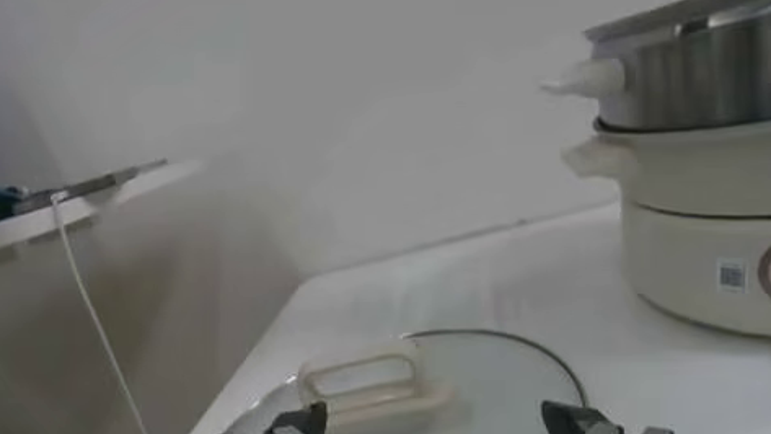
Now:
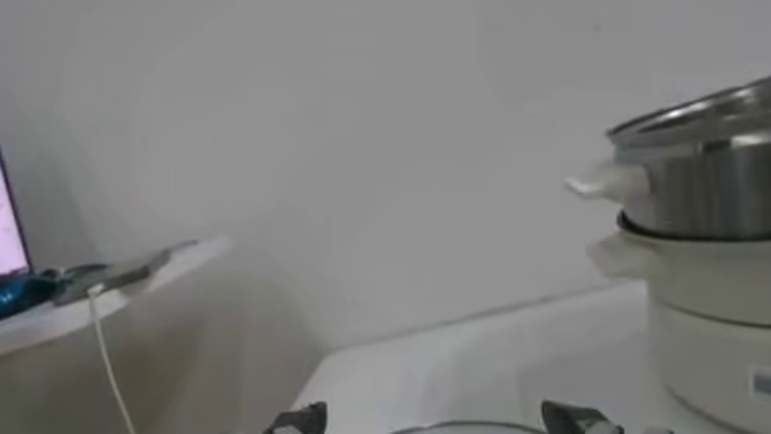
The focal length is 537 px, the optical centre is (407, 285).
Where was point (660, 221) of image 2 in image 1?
[635, 116]
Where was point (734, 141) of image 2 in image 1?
[711, 20]
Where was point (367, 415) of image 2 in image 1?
[344, 331]
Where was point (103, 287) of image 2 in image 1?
[67, 195]
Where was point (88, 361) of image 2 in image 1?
[62, 292]
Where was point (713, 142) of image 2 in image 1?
[690, 23]
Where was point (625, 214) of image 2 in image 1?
[600, 118]
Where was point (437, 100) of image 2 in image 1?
[413, 12]
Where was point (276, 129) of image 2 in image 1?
[245, 44]
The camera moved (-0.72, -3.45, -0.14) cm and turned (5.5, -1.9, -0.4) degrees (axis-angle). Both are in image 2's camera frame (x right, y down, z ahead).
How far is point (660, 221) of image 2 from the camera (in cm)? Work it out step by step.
Match in image 1: (635, 116)
Lens distortion: small
Corrected for the turn = (635, 116) rotated by (-5.5, 1.9, 0.4) degrees = (651, 171)
Disparity in y = 171 - 221 = -50 px
Pixels from centre = 171 - 285 = -114 px
Depth = (focal length · move down - pixels from centre · move ahead) / disparity = (537 · (-3.45) - (-114) · (-0.14)) / (-50) = (-1852.65 - 15.96) / (-50) = -1868.61 / (-50) = 37.4 cm
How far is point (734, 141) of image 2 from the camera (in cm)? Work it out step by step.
Match in image 1: (711, 20)
Lens distortion: small
Corrected for the turn = (711, 20) rotated by (-5.5, 1.9, 0.4) degrees = (723, 79)
Disparity in y = 79 - 141 = -62 px
Pixels from centre = 79 - 285 = -206 px
Depth = (focal length · move down - pixels from centre · move ahead) / disparity = (537 · (-3.45) - (-206) · (-0.14)) / (-62) = (-1852.65 - 28.84) / (-62) = -1881.49 / (-62) = 30.3 cm
